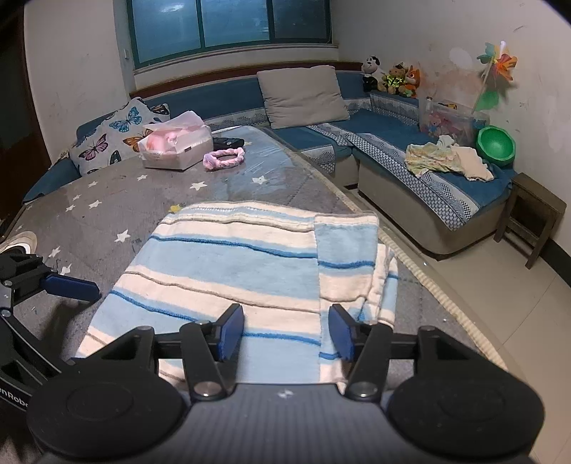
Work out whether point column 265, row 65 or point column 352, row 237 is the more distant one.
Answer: point column 265, row 65
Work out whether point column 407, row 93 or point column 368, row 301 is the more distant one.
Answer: point column 407, row 93
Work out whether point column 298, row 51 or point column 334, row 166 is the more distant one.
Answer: point column 298, row 51
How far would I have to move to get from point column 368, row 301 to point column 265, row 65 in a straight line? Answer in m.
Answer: approximately 2.33 m
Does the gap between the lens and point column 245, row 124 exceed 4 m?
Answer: nope
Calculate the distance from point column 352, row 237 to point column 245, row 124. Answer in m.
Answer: approximately 1.82 m
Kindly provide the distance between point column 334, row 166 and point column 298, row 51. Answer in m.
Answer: approximately 1.66 m
